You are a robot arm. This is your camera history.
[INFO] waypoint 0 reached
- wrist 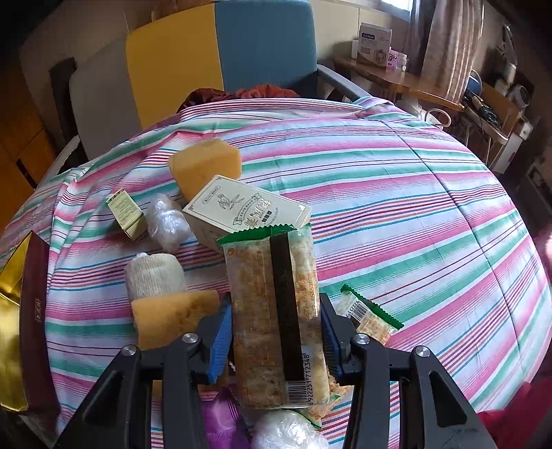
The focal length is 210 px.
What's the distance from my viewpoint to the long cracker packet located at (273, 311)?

0.098 meters

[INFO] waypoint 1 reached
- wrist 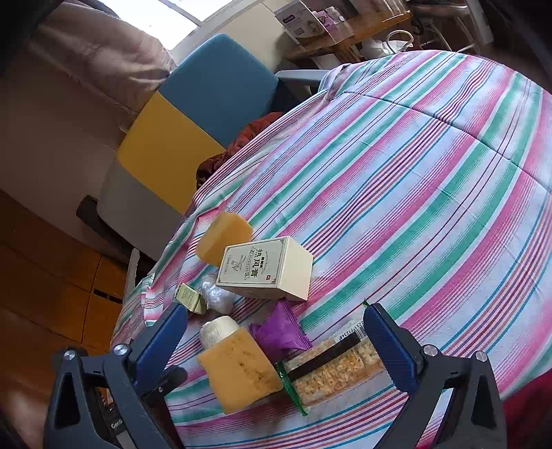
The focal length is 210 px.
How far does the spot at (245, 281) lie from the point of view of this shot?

0.208 meters

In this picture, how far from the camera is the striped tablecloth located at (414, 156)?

0.189 meters

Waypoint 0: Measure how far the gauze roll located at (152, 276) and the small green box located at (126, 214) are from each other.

0.104 meters

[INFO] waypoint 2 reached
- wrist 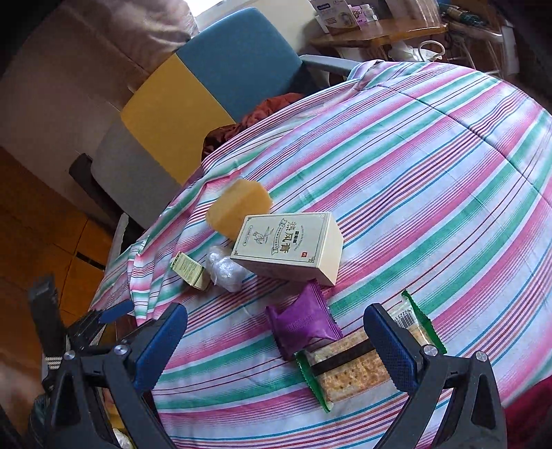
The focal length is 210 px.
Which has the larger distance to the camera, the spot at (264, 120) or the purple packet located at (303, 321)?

the spot at (264, 120)

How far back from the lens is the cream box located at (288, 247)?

0.178 meters

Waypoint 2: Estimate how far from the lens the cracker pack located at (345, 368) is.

0.130 meters

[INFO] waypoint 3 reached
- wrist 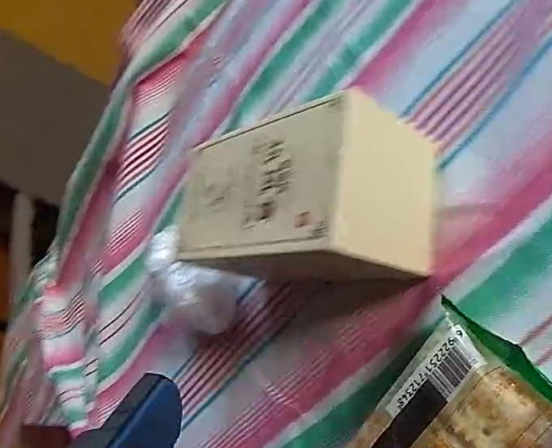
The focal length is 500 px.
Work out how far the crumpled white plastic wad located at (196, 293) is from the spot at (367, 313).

0.083 meters

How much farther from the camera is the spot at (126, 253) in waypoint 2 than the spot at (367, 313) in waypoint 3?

0.347 meters

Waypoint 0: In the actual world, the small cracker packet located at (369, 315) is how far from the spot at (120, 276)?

0.242 meters

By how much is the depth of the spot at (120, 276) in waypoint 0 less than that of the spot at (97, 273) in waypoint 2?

0.833 meters

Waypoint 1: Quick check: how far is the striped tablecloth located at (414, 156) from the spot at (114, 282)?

1.699 meters

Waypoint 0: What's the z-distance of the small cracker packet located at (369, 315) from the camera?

0.139 meters

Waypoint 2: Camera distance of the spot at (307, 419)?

0.137 meters

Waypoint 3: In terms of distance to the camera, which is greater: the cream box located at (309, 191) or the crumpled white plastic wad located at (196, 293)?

the crumpled white plastic wad

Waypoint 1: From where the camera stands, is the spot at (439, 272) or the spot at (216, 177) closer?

the spot at (439, 272)

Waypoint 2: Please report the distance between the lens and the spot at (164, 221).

0.395 meters

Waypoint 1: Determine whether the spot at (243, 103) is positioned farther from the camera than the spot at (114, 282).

no

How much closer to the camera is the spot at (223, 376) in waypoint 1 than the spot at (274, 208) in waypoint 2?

0.126 meters

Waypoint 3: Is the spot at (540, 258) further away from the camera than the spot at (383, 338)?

no

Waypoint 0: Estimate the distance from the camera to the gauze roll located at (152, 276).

0.142 meters

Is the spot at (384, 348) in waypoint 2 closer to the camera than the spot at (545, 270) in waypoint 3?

yes

